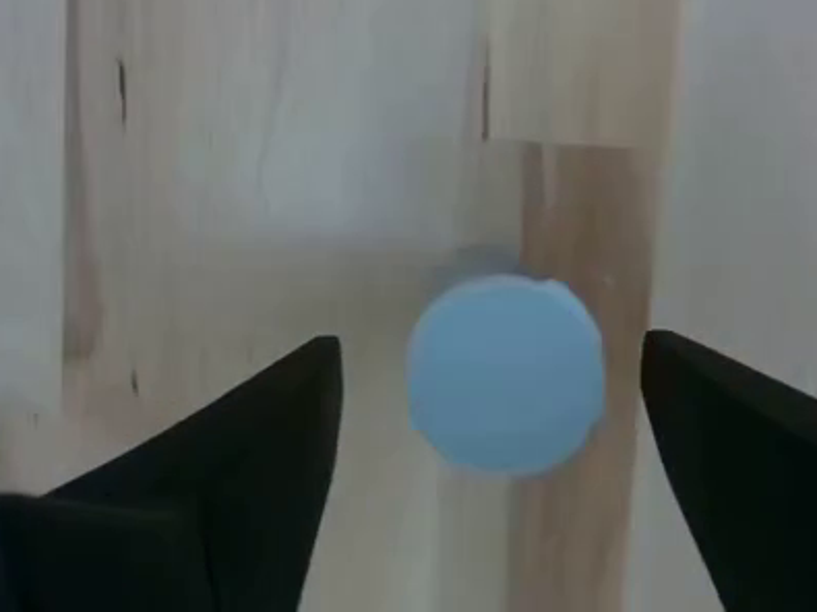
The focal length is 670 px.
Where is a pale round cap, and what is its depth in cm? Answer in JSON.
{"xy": [503, 375], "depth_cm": 8.8}
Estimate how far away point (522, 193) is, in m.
0.146
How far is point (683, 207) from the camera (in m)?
0.145
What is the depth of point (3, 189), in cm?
15.0
